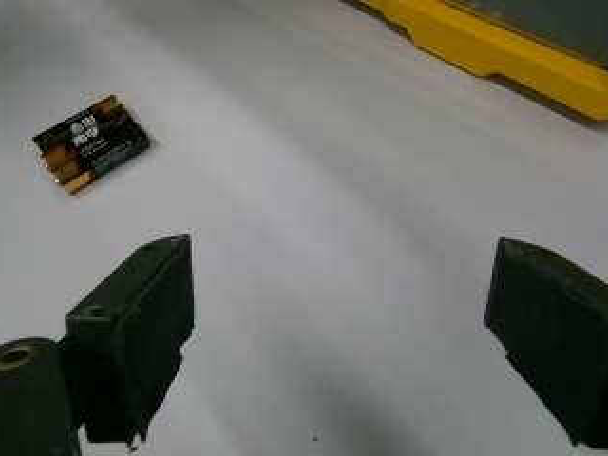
Q: the depth at the point at [113, 234]?
A: 19.2 centimetres
Q: Let me know the depth of the batteries at pixel [92, 143].
A: 21.5 centimetres
Q: Distance from camera to the point at [183, 29] minus distance to the organizer at pixel [506, 52]: what is it?
A: 6.9 centimetres
Q: Determine the distance from the batteries at pixel [92, 143] to the organizer at pixel [506, 52].
A: 22.5 centimetres
Q: What's the distance between the point at [126, 128] and the point at [113, 234]?
A: 6.4 centimetres
